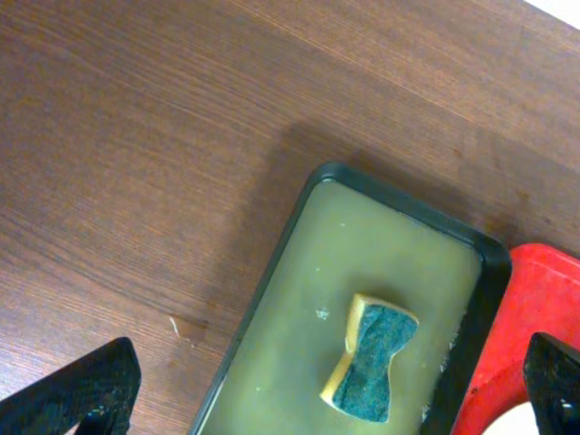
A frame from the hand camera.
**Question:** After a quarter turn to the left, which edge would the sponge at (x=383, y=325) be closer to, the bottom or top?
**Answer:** top

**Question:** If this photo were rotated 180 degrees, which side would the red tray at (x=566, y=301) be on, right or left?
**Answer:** left

